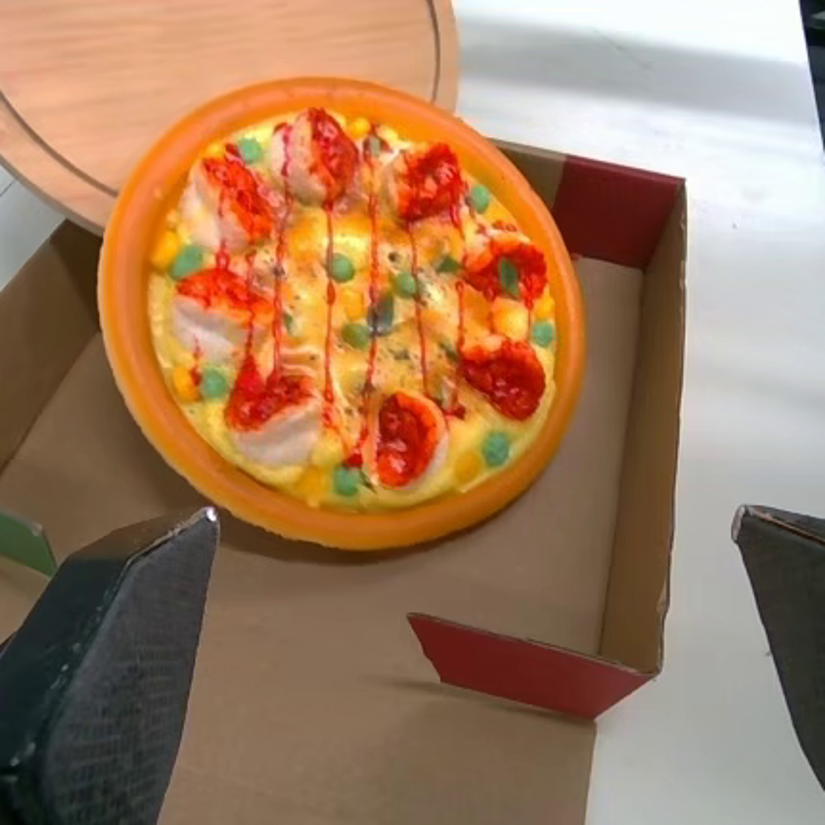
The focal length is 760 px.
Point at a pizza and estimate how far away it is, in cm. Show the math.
Position in the image: (353, 305)
Endpoints: (148, 310), (554, 310)
Size in the image = 554 − 148 = 406 px
Actual size ≈ 13.9 cm
Depth = focal length × actual size ÷ size in the image = 760 × 13.9 ÷ 406 = 26.0 cm
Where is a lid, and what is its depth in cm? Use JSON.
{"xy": [67, 85], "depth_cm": 26.1}
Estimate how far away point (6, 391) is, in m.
0.256
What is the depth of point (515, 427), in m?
0.258
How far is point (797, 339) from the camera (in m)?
0.324
